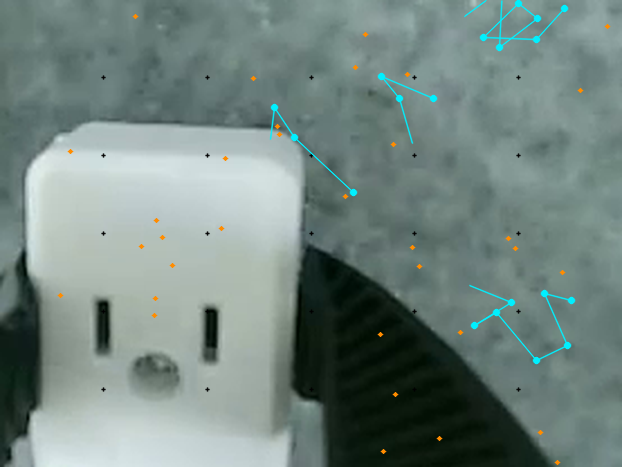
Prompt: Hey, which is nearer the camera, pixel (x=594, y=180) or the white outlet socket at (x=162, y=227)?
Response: The white outlet socket at (x=162, y=227)

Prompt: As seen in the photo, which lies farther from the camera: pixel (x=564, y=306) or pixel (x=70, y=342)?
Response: Pixel (x=564, y=306)

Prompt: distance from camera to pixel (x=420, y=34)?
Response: 129mm

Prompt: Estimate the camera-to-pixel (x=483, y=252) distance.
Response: 139mm

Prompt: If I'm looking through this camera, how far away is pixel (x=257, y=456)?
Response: 121mm

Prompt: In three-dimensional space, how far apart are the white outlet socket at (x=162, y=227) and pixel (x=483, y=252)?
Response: 48mm

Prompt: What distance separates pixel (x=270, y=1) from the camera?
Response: 129mm

